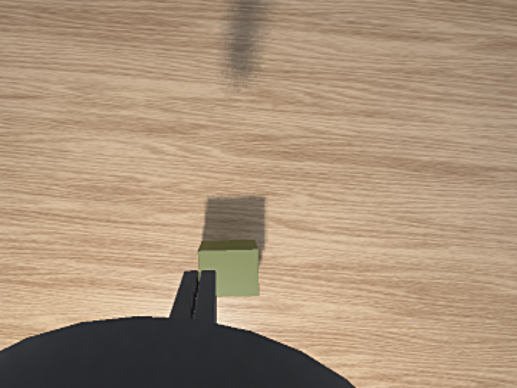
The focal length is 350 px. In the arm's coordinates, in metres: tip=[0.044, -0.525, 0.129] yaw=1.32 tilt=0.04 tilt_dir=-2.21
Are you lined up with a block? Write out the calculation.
Block: at (231, 266)
Going straight down, the gripper lands at: (209, 253)
Error right in the image ~ 0.016 m
Error up in the image ~ -0.010 m
Image right, in the arm's axes = (cos(yaw), sin(yaw)) = (cos(1.32), sin(1.32)) = (0.248, 0.969)
Image up, in the arm's axes = (-sin(yaw), cos(yaw)) = (-0.969, 0.248)
Move = error right * image right + error up * image up = 0.016 * (0.248, 0.969) + (-0.010) * (-0.969, 0.248) = (0.014, 0.013) m
Goal = tip + move = (0.044, -0.525) + (0.014, 0.013) = (0.058, -0.512) m
Distance to move = sqrt(0.014**2 + 0.013**2) = 0.019 m
Lined up (within 0.02 m)? 0.019 < 0.02, so yes
